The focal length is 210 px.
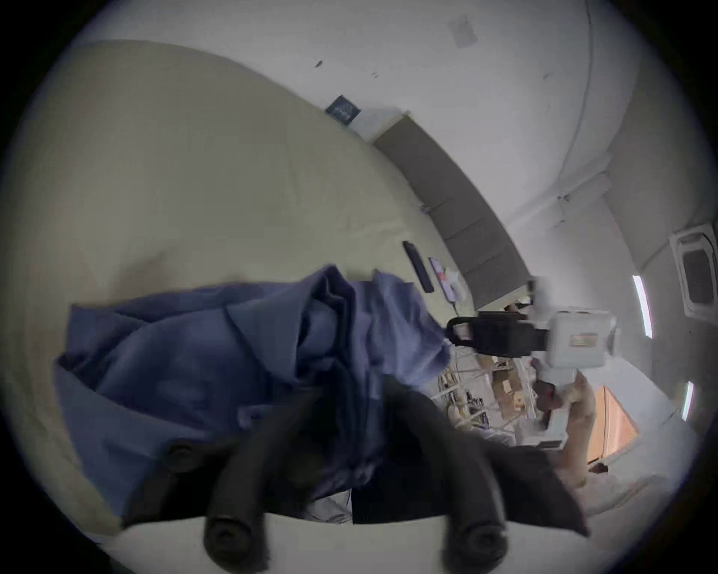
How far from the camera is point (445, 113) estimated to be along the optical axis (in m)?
1.08

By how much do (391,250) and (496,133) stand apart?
195.4 centimetres

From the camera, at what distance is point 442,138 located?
129.3 cm

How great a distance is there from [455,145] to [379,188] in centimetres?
138.0

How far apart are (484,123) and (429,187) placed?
1.15 metres

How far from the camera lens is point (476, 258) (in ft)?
2.59

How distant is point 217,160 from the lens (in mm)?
176

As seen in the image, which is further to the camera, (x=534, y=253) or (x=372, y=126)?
(x=534, y=253)

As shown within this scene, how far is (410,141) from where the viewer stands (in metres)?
0.96

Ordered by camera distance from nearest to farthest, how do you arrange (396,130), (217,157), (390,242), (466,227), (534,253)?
(217,157) < (390,242) < (466,227) < (396,130) < (534,253)

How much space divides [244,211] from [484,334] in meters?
0.29

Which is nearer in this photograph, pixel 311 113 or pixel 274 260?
pixel 274 260

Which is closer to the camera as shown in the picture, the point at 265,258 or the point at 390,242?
the point at 265,258

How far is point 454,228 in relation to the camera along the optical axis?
0.84m

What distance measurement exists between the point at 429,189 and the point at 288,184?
0.84 metres

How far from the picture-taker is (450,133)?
1.25 metres

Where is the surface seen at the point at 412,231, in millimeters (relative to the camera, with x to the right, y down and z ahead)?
(163, -173, 626)

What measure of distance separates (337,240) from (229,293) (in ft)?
0.61

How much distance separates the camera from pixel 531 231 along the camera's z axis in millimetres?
3087

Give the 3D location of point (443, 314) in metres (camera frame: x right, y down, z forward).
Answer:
(0.222, 0.071, 0.533)

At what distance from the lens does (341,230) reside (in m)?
0.32

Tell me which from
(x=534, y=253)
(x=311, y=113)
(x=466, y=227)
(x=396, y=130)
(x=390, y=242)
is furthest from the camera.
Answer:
(x=534, y=253)

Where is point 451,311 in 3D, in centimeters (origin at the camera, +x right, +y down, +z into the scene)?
(27.2, 7.1, 59.1)
